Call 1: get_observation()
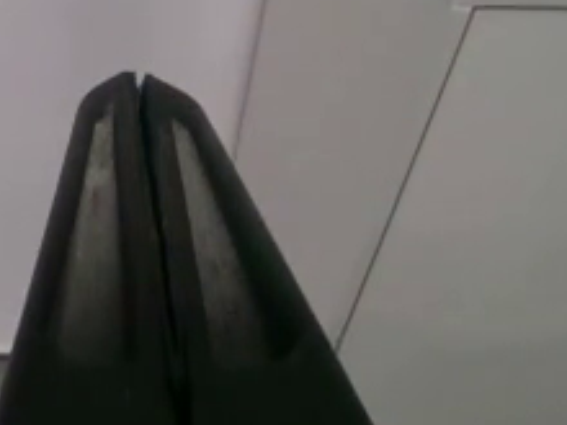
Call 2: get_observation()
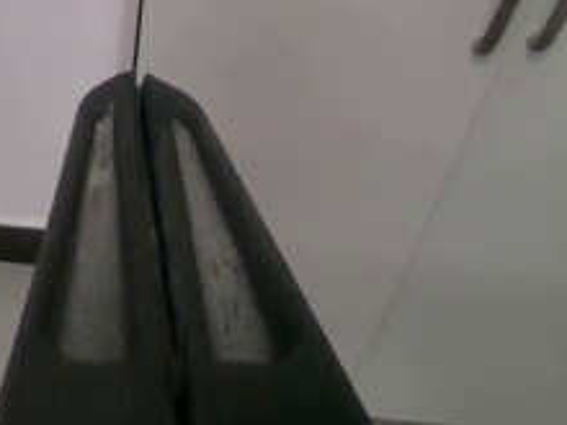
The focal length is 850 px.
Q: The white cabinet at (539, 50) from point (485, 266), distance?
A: About 21.2 centimetres
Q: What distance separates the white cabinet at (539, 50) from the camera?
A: About 58.0 centimetres
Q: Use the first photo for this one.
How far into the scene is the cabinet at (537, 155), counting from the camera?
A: About 40.6 centimetres
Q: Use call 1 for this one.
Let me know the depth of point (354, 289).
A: About 47.4 centimetres
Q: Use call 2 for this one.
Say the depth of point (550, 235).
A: About 71.3 centimetres
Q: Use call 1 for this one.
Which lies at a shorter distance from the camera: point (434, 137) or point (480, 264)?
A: Point (434, 137)
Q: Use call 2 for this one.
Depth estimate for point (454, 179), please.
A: About 66.0 centimetres
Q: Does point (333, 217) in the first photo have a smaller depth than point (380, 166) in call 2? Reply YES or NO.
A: YES
